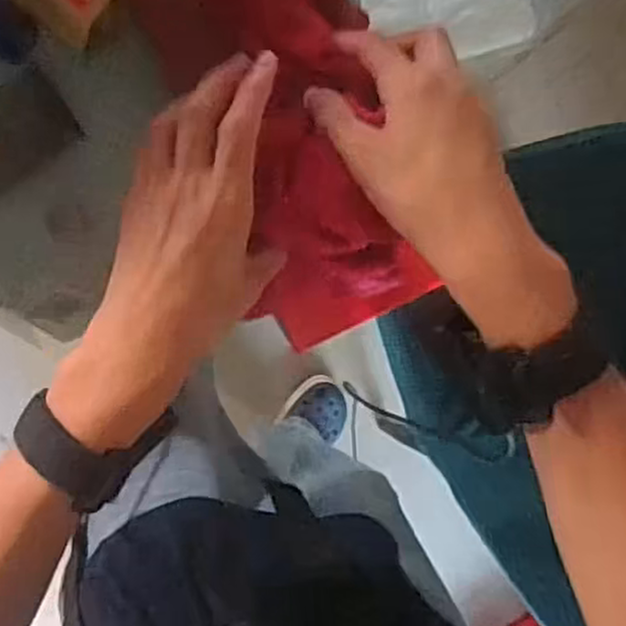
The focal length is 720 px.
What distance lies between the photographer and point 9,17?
50.1 cm

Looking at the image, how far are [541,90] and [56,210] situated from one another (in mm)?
974

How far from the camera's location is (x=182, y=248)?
362 millimetres

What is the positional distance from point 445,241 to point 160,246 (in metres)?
0.14

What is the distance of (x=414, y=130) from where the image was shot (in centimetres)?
35.8

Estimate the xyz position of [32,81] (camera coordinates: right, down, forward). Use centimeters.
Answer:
(-22.2, -18.2, 52.8)

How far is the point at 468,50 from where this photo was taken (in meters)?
0.60

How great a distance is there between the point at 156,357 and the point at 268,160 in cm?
13.0

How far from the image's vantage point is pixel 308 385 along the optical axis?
1426 mm

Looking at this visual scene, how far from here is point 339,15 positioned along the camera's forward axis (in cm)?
43.5

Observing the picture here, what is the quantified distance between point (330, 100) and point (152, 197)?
0.365ft

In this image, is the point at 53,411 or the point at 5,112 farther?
the point at 5,112

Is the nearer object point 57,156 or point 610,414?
point 610,414

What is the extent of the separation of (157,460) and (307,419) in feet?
2.69

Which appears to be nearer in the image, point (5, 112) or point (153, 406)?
point (153, 406)

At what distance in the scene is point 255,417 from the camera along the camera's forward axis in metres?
1.52

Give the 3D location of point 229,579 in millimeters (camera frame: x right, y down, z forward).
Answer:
(-57, 166, 476)

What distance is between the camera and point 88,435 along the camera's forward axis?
0.34 m

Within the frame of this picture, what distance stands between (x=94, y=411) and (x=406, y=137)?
20.4 centimetres

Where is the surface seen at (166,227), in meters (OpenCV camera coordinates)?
(-0.078, -0.045, 0.369)

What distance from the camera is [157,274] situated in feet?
1.19
